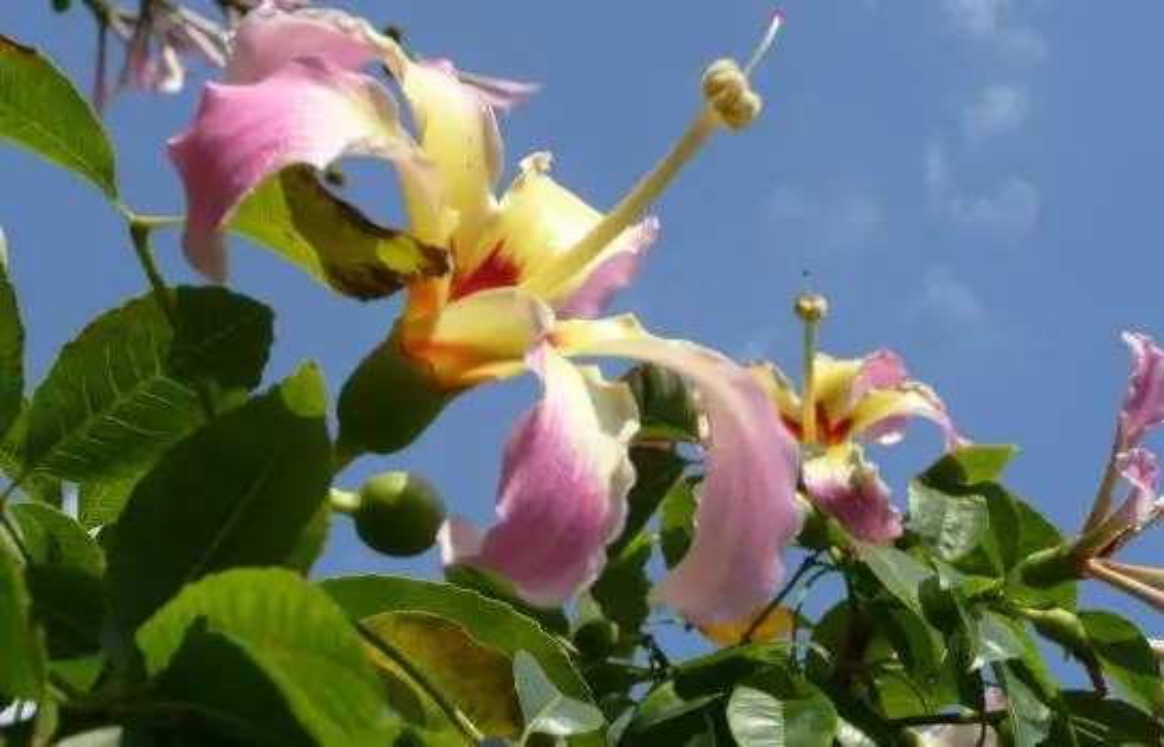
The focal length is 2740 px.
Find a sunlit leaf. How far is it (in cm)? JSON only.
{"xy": [223, 498], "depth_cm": 50.8}
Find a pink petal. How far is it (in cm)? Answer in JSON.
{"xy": [729, 483], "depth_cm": 54.6}
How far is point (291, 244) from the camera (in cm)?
55.0
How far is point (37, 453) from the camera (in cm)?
58.7
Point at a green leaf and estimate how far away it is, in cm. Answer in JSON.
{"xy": [462, 613], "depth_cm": 60.6}
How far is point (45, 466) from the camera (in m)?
0.588
